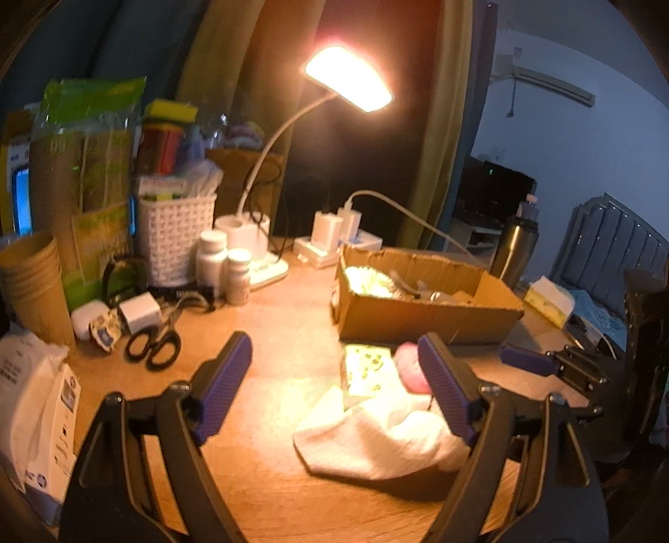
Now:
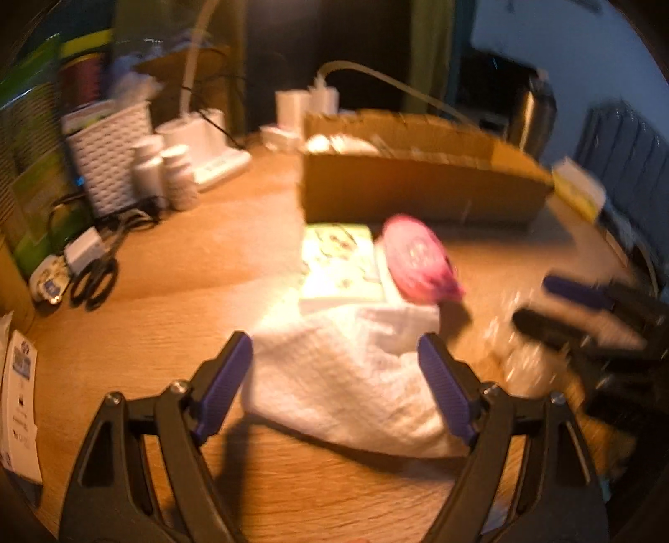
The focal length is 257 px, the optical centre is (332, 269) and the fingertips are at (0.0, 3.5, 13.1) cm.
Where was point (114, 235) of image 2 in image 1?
[170, 308]
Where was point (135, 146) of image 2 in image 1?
[203, 237]
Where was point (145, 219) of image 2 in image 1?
[202, 304]
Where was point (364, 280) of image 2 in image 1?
[389, 385]
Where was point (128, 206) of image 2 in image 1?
[185, 285]
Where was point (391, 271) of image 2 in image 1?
[401, 376]
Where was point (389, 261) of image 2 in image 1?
[400, 370]
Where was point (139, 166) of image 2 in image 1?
[204, 256]
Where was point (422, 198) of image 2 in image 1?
[425, 326]
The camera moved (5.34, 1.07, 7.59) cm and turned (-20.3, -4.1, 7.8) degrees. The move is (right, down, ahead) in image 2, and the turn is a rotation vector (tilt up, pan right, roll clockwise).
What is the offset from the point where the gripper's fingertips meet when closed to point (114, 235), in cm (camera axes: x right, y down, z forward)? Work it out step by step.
Same point in image 1: (170, 308)
Lens distortion: too large to triangulate
Estimated depth ≈ 18.5 cm
Right of the camera ≈ -21.7 cm
Down from the camera ≈ -3.4 cm
From the fingertips = (right, down, depth) - fingertips = (-21.7, -3.4, 18.5) - (0.0, 3.5, 13.1) = (-21.7, -6.9, 5.4) cm
Between the fingers? no
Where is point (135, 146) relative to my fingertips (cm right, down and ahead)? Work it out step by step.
Same point in image 1: (203, 237)
Lens distortion: too large to triangulate
Estimated depth ≈ 17.1 cm
Right of the camera ≈ -19.0 cm
Down from the camera ≈ -11.9 cm
From the fingertips = (right, down, depth) - fingertips = (-19.0, -11.9, 17.1) - (0.0, 3.5, 13.1) = (-19.0, -15.4, 4.0) cm
Between the fingers? no
